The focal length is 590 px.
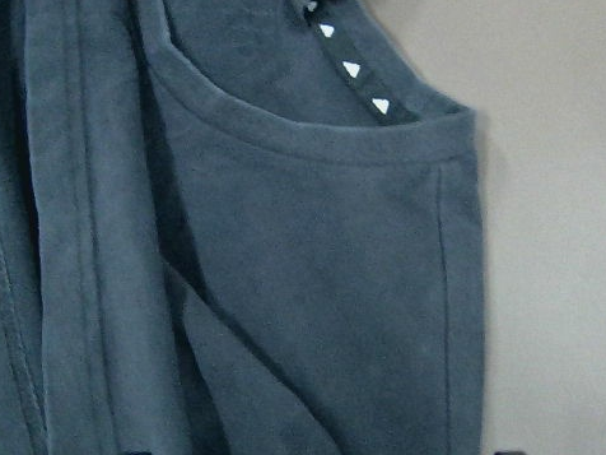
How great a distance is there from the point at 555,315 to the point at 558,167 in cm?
6.1

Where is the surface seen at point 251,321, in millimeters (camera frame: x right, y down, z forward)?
(-21, 38, 235)

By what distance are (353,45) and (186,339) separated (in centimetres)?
14.9

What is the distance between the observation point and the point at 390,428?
0.22 metres

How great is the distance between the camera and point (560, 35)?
0.872 feet

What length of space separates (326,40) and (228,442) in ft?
0.59

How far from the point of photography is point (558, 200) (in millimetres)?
240

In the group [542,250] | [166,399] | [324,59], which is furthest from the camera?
[324,59]

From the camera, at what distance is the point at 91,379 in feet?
0.66

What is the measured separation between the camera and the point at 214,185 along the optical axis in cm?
25.4

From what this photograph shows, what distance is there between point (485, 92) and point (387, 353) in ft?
0.40

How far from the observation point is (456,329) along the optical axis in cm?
22.5

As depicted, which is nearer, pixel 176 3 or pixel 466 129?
pixel 466 129

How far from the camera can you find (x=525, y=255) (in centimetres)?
23.5

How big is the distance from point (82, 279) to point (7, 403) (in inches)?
2.11

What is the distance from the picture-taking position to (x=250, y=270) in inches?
9.52

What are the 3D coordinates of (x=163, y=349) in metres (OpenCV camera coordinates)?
(-0.050, 0.044, 0.208)

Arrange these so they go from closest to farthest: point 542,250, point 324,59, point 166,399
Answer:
point 166,399, point 542,250, point 324,59

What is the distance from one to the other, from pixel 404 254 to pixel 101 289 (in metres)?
0.12

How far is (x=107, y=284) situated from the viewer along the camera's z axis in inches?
8.36

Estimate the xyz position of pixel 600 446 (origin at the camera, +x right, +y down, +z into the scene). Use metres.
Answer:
(0.103, 0.076, 0.206)

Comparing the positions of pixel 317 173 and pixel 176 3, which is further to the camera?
pixel 176 3
